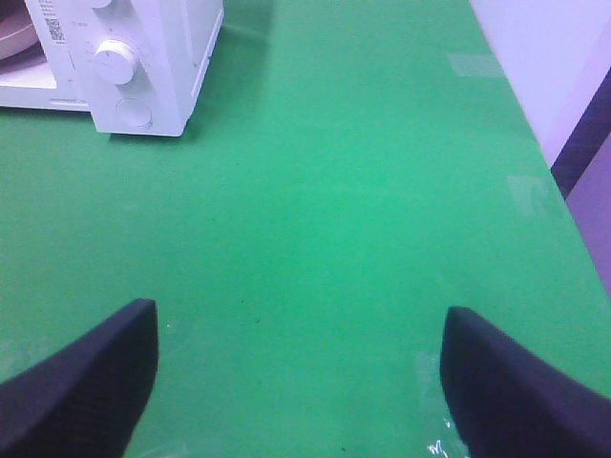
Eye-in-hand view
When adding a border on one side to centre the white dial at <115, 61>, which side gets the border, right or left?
left
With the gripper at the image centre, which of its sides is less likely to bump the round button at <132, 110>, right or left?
right
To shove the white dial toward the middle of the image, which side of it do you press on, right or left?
left
